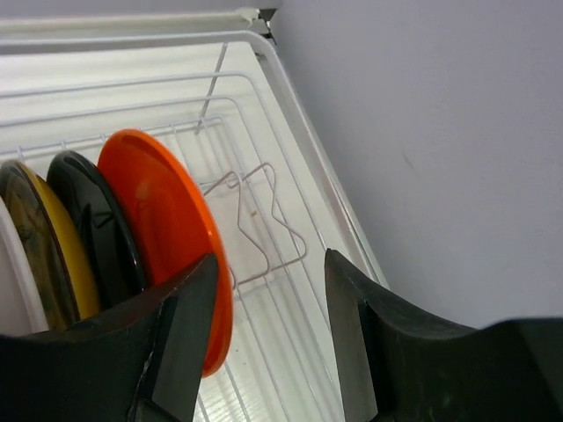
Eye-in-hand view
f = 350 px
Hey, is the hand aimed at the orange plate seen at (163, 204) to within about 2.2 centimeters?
no
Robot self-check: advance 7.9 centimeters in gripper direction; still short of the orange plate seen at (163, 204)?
no
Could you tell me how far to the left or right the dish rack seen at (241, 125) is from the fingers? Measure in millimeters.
39 millimeters left
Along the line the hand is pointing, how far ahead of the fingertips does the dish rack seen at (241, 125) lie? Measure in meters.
roughly 0.236 meters
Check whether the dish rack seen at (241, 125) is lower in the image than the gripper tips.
no
